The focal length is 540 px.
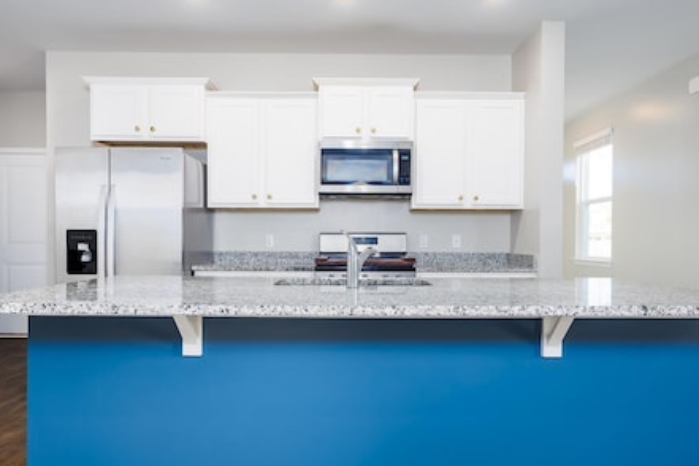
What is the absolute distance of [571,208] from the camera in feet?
22.4

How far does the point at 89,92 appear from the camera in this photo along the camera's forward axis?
4.39 m

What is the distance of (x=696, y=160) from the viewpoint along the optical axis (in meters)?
4.41

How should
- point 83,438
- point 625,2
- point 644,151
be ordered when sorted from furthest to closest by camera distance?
point 644,151 → point 625,2 → point 83,438

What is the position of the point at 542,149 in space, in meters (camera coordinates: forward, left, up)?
(3.89, -1.38, 0.59)

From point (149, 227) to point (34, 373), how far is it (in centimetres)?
204

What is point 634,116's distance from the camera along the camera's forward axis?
539cm

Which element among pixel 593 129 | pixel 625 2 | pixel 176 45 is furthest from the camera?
pixel 593 129

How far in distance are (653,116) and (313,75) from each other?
3.17 meters

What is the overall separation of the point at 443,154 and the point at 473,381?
8.34ft

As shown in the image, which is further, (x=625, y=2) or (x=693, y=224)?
(x=693, y=224)

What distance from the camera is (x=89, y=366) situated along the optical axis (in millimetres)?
1924

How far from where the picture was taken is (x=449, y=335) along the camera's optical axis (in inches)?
75.4

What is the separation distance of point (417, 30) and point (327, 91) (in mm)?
787

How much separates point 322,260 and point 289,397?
2.46 meters

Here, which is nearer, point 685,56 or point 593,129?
point 685,56

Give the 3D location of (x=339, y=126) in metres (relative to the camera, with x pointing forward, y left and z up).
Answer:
(4.13, 0.07, 0.80)

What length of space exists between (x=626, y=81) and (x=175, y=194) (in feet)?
14.2

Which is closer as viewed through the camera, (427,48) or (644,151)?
(427,48)

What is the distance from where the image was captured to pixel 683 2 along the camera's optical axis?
3.57 m

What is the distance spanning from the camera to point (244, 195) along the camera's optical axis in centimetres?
422

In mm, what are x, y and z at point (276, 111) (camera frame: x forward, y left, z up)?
(4198, 551, 914)

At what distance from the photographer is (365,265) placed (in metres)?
4.28
